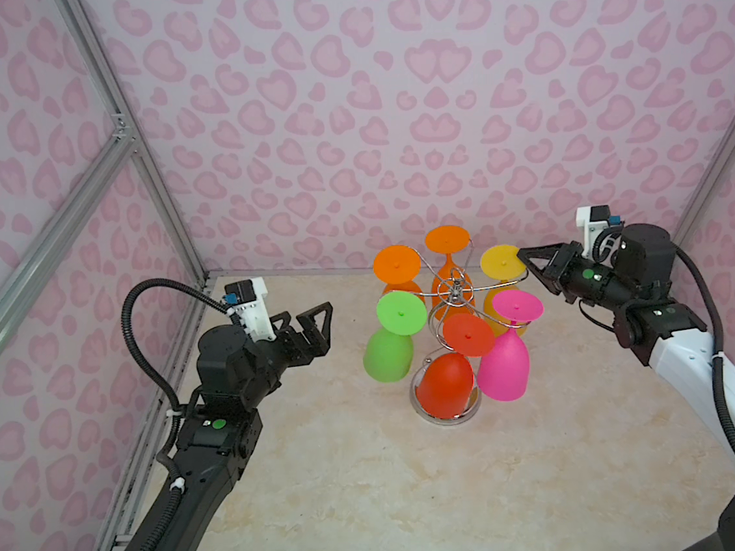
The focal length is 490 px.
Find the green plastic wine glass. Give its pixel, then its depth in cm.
(400, 315), 71.3 cm
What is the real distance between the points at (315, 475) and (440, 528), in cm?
24.6
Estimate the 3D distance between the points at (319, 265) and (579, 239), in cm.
65.6
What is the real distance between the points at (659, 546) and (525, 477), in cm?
24.0
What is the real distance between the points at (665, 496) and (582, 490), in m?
0.15
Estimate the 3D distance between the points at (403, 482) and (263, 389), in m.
0.37
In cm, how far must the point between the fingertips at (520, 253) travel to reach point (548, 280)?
9.7
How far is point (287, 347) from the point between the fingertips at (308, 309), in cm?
10.3
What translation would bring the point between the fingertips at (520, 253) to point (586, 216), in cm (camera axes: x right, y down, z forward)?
8.8, -4.9, -4.9
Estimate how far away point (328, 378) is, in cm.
103.5
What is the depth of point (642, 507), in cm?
86.1
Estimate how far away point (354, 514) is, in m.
0.86
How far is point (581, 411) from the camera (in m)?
0.99
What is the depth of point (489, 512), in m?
0.86
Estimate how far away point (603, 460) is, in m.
0.92
